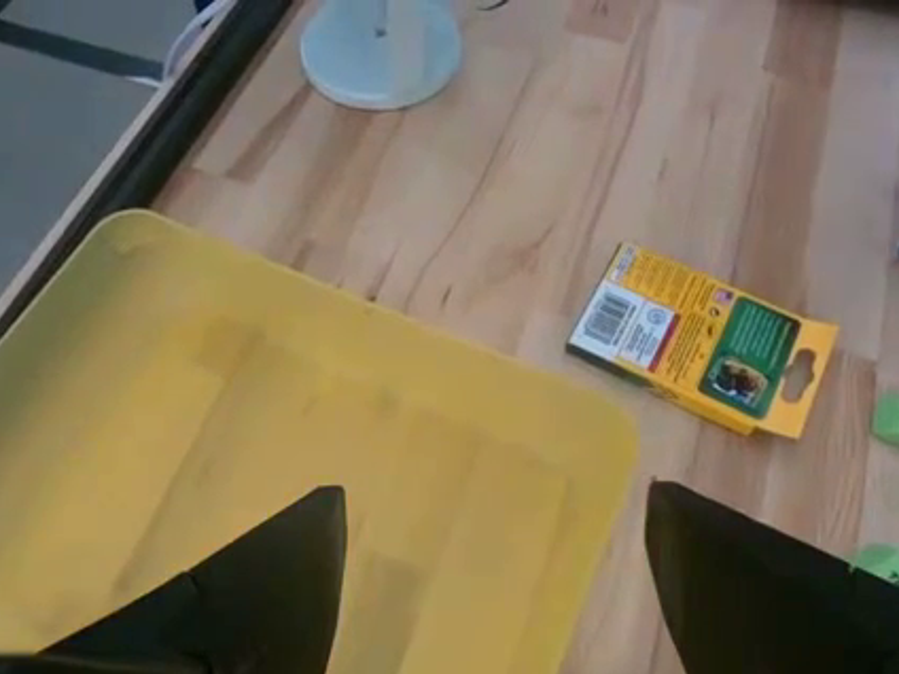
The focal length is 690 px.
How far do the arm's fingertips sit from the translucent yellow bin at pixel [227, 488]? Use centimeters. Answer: The gap between the jaw tips and the translucent yellow bin at pixel [227, 488] is about 24.6 centimeters.
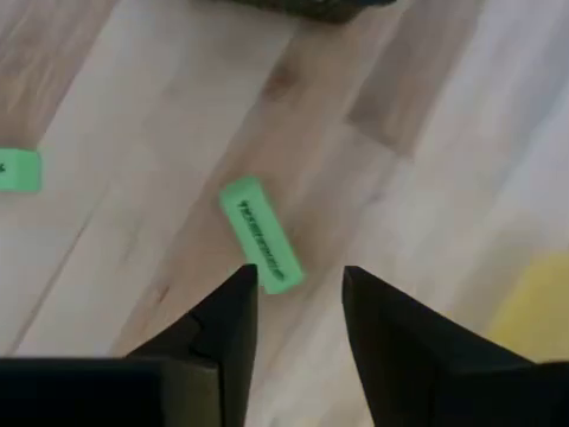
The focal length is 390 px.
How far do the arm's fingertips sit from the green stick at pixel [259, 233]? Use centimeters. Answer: The gap between the jaw tips and the green stick at pixel [259, 233] is about 7.4 centimeters.
